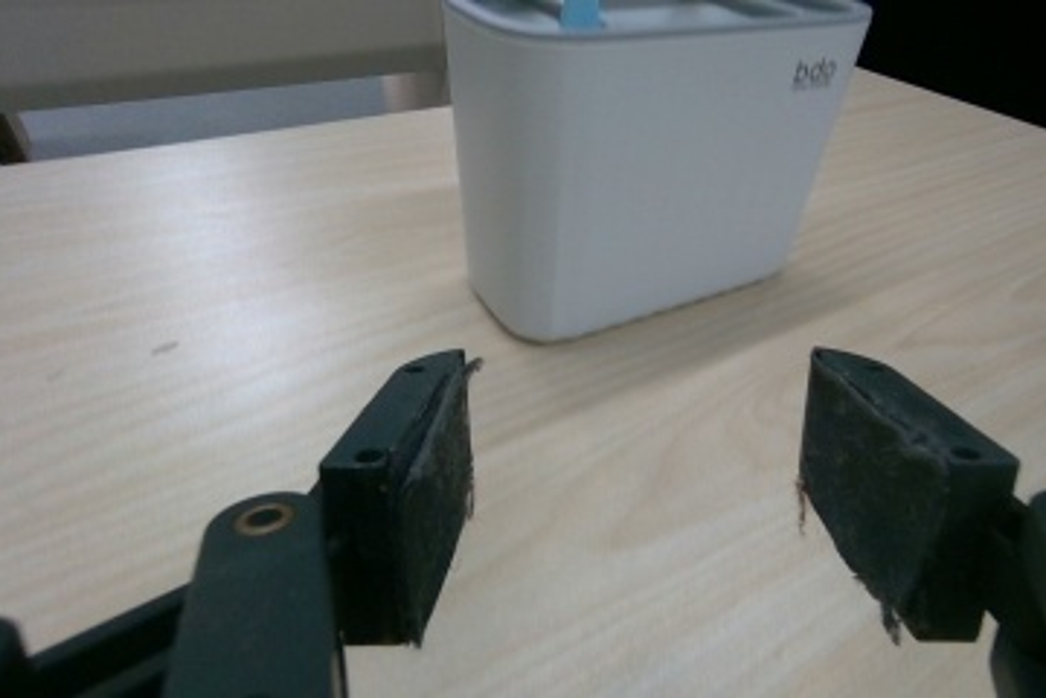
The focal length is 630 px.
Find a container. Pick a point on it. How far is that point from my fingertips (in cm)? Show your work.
Where the fingertips would meet: pixel (643, 391), depth ~ 11.4 cm
Container: pixel (643, 161), depth ~ 20.5 cm
Forward = object depth - fingertip depth = 20.5 - 11.4 = 9.1 cm
Right of the fingertips ~ 0.8 cm
Down from the fingertips ~ -6.9 cm
Distance = sqrt(forward**2 + right**2 + down**2) = sqrt(9.1**2 + 0.8**2 + (-6.9)**2) = 11.4 cm
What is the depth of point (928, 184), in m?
0.395
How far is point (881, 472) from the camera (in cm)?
8.1
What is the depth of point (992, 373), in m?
0.251
